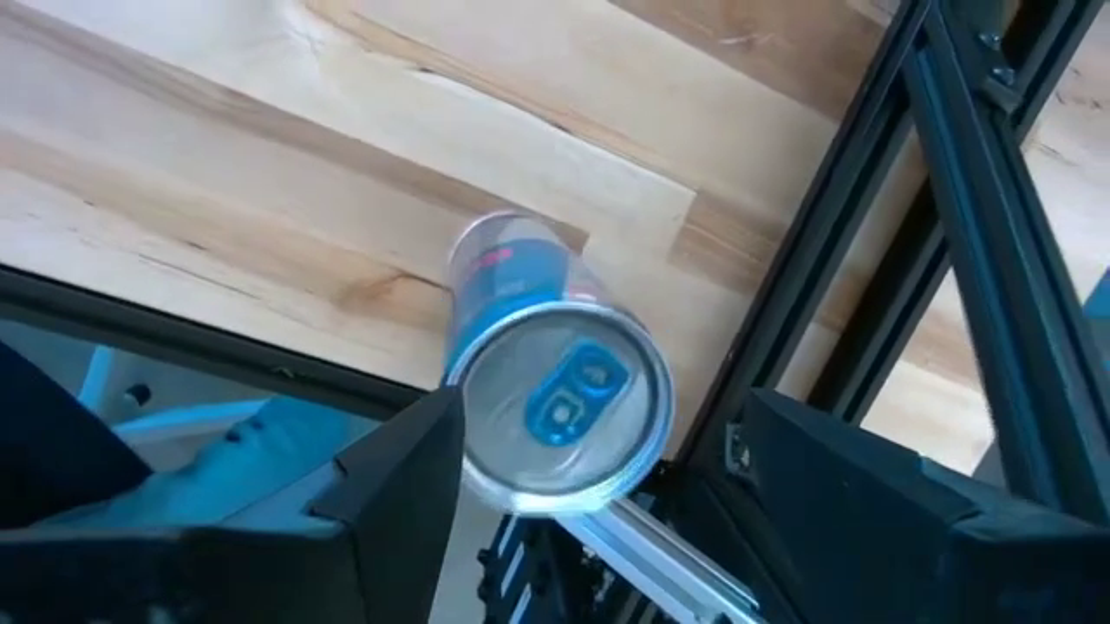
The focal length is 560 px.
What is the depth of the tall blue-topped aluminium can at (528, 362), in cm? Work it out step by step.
True size ≈ 5.0 cm
Edges: (446, 362), (663, 362)
Size in the image = 663 - 446 = 217 px
Depth = focal length × true size / size in the image = 560 × 5.0 / 217 = 12.9 cm
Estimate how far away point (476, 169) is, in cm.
23.9
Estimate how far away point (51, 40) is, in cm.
20.1
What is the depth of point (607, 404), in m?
0.132
